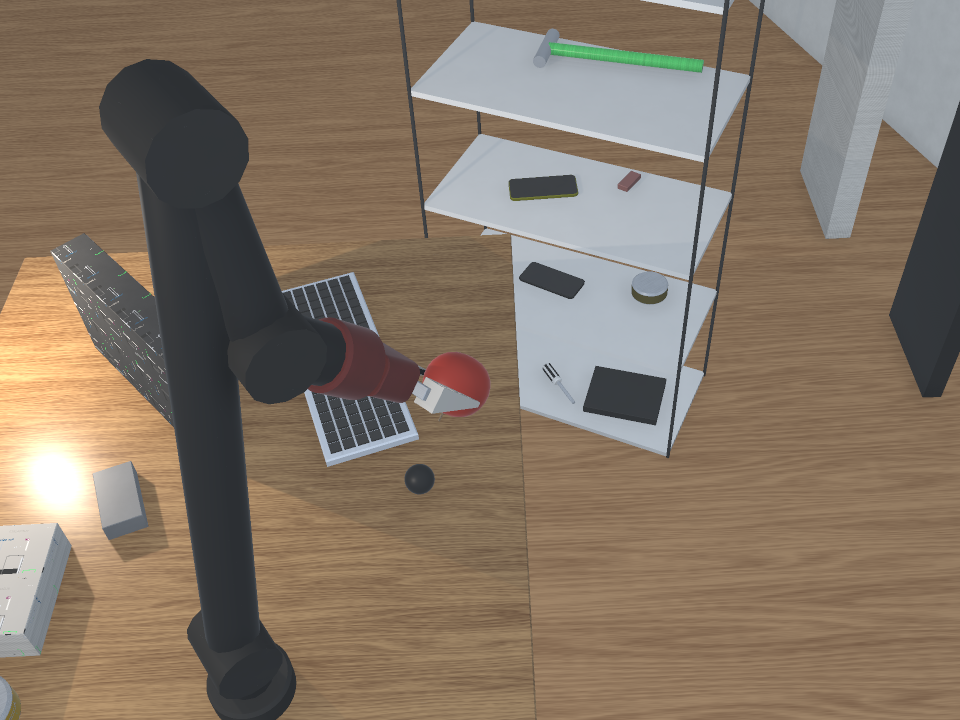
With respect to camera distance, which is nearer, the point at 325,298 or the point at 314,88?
the point at 325,298

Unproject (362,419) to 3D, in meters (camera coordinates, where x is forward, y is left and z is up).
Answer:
(1.434, 0.163, -0.083)

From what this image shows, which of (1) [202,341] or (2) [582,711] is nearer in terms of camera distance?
(1) [202,341]

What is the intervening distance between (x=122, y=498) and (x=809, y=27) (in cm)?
312.4

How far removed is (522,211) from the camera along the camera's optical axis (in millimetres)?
2235

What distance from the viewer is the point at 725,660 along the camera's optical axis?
6.989 ft

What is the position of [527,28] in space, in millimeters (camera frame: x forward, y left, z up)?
(3913, -180, 1256)

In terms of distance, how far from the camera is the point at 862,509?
2.364 metres

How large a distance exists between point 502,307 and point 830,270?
1639mm

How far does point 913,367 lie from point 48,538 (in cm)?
212.8

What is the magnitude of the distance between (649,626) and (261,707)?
123.2 centimetres

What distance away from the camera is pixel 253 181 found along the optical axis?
3.343 meters

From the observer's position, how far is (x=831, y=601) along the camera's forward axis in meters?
2.209

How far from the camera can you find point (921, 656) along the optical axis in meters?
2.114

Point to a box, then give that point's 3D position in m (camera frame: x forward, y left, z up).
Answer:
(119,500), at (1.343, 0.469, -0.183)

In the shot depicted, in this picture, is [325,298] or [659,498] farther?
[659,498]

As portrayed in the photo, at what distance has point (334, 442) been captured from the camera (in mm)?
1405

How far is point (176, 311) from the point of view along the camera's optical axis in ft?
2.534
